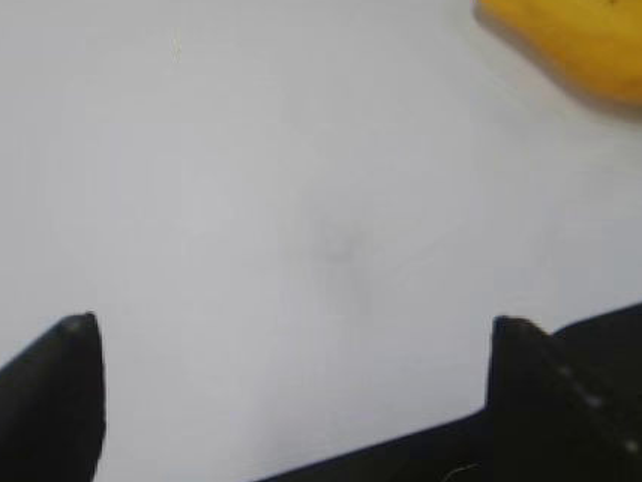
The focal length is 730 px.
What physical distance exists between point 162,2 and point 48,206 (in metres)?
0.14

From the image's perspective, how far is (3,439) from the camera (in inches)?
3.28

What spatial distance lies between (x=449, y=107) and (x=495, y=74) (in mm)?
34

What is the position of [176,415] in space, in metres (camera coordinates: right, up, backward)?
(-0.072, -0.086, -0.372)

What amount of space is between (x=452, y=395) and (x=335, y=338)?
2.50 inches

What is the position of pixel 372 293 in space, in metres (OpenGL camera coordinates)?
(0.027, -0.027, -0.392)

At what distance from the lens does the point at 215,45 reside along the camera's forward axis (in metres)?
0.43

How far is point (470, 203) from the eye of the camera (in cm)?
40.6

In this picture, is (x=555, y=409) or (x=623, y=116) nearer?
(x=555, y=409)

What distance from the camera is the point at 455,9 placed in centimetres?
43.4

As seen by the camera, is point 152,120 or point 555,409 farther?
point 152,120

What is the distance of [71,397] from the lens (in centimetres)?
10.4

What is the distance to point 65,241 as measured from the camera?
0.40 m

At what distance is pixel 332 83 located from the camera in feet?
1.39

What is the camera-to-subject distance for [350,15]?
0.43 meters

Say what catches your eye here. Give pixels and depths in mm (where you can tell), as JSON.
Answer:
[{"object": "white worktop", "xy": [248, 212], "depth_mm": 403}, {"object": "yellow mango", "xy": [605, 18]}]

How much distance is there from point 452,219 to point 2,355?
0.25 metres

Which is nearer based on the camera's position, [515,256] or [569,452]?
[569,452]
